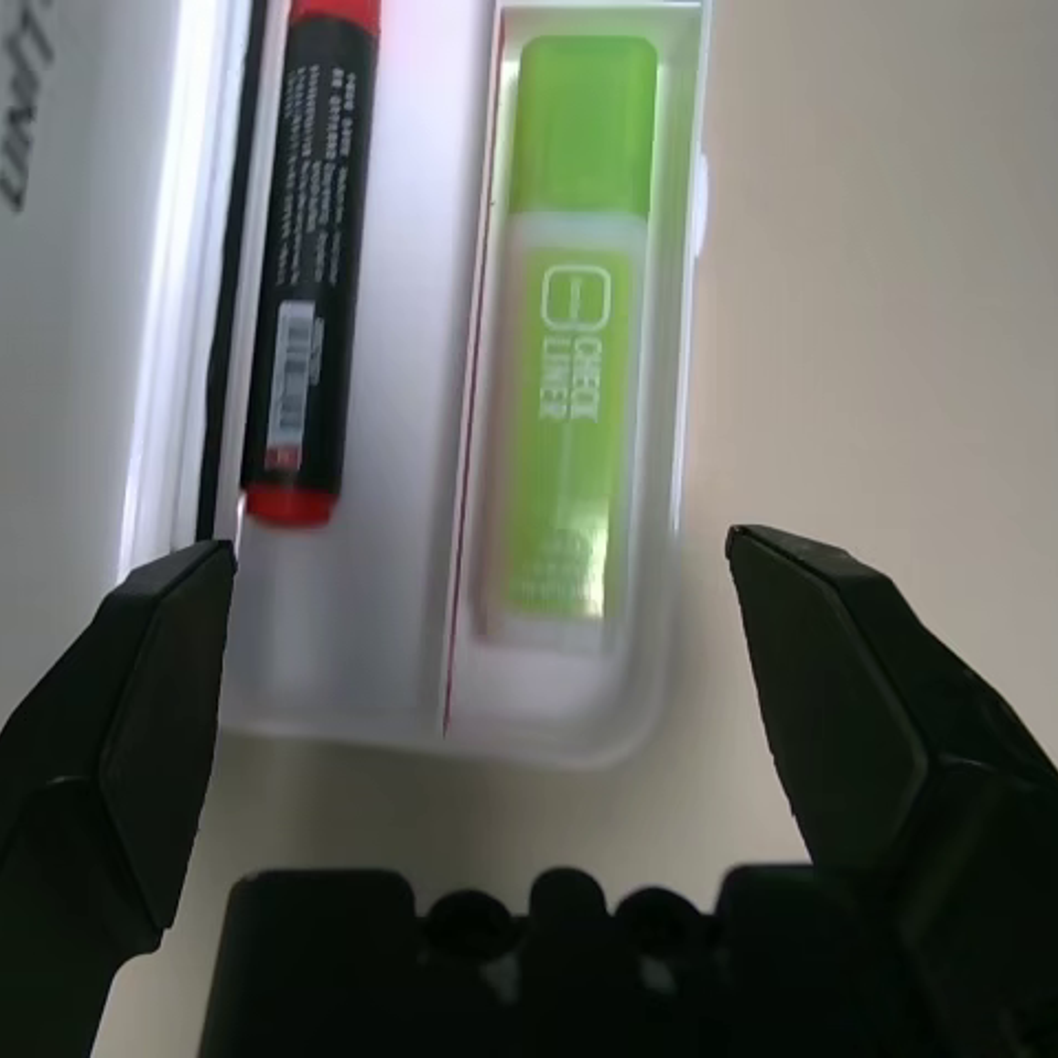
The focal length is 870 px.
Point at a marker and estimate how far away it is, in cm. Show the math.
Pixel: (296, 424)
Edges: (263, 257), (357, 266)
Size in the image = √((357 - 263)² + (266 - 257)²) = 94 px
Real size ≈ 1.7 cm
Distance = focal length · real size / size in the image = 870 · 1.7 / 94 = 15.7 cm
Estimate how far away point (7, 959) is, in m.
0.07
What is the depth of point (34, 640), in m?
0.12
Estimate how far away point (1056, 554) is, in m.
0.15
